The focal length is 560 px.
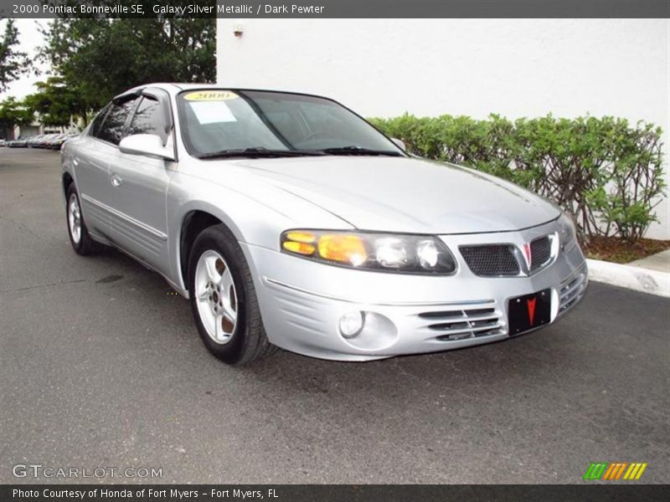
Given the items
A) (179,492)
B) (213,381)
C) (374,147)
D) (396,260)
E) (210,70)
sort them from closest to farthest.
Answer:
(179,492), (396,260), (213,381), (374,147), (210,70)

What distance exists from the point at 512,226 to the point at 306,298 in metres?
1.04

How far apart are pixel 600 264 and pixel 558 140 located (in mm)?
1334

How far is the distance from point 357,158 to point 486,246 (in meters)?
1.24

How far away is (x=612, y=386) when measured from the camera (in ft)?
9.43

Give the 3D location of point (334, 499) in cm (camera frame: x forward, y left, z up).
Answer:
(198, 0, -88)

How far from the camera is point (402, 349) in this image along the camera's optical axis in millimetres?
2359

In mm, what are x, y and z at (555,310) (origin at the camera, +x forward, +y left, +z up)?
(2662, -1054, -286)

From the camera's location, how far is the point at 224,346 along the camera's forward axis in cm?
291

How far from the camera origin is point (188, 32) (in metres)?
24.7

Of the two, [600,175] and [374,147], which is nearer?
[374,147]

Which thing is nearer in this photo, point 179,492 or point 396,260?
point 179,492

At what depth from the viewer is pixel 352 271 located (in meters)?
2.34

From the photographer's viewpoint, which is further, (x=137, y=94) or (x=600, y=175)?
(x=600, y=175)

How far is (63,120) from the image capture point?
191 feet

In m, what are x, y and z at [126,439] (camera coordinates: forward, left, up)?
(2.30, 0.86, -0.78)

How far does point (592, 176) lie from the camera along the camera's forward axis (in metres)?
5.51

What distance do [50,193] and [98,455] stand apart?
405 inches

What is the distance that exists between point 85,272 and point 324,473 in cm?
351

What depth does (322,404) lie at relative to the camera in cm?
262

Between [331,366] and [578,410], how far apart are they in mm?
1239

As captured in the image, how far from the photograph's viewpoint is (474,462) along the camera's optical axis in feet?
7.19

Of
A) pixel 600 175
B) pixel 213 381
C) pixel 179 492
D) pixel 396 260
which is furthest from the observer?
pixel 600 175
